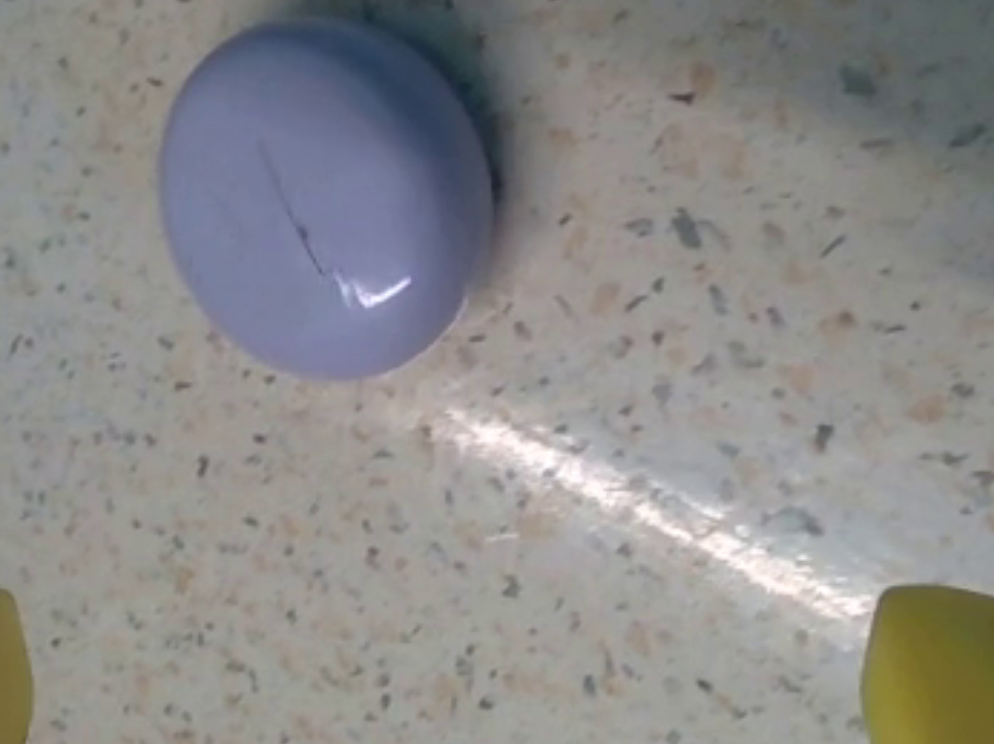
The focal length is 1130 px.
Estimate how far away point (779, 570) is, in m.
0.141
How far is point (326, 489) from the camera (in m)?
0.178
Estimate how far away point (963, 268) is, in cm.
12.2
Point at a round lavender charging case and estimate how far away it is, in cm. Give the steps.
Pixel: (323, 159)
Endpoints: (327, 21), (327, 377)
Apparent size = 377 − 21 = 356 px
Physical size ≈ 4.7 cm
Depth = focal length × physical size ÷ apparent size = 1130 × 4.7 ÷ 356 = 14.9 cm
